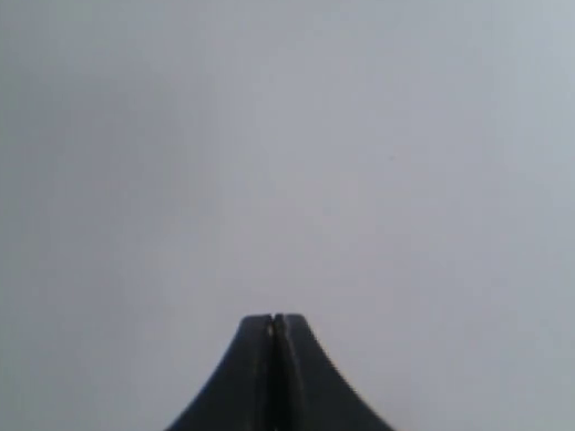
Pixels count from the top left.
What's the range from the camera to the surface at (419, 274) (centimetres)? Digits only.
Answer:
70.3
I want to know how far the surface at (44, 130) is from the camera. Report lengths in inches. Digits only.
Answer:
21.2
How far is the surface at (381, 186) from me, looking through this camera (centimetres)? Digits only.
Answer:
66.3
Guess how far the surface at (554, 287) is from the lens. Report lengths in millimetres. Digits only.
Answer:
777
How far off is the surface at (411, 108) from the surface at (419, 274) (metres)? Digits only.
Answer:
0.209
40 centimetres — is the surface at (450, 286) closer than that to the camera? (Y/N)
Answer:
N
